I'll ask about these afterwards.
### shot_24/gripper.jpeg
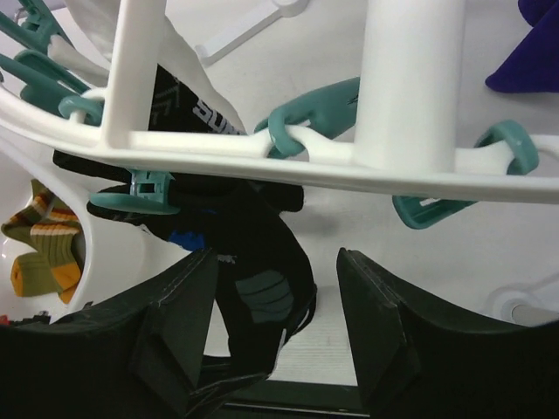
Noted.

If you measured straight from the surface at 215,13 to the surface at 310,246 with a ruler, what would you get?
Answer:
Straight line: 0.443m.
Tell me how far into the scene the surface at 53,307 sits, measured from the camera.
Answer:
Around 0.611m.
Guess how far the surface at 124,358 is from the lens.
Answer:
0.063m, roughly.
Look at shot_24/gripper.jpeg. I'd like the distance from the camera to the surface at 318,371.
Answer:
Close to 0.480m.
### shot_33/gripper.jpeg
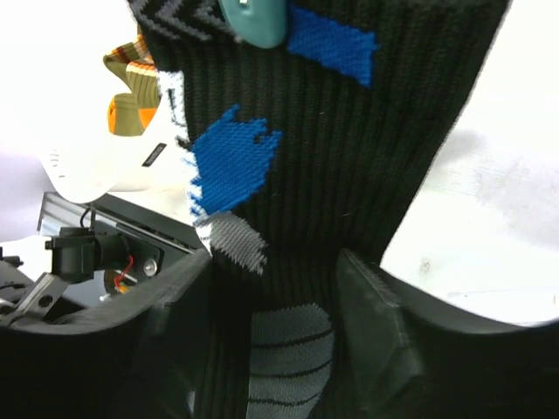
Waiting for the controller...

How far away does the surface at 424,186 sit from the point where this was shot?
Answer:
The depth is 0.399m.
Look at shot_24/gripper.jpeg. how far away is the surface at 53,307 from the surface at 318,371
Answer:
Approximately 0.481m.
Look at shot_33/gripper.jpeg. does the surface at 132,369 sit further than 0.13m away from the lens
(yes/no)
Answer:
No.
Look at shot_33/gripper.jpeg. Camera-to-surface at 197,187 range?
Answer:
The surface at 197,187 sits about 0.119m away.
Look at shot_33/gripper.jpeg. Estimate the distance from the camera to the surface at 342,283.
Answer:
Depth: 0.137m.
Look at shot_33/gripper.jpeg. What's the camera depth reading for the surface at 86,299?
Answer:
I'd say 0.700m.
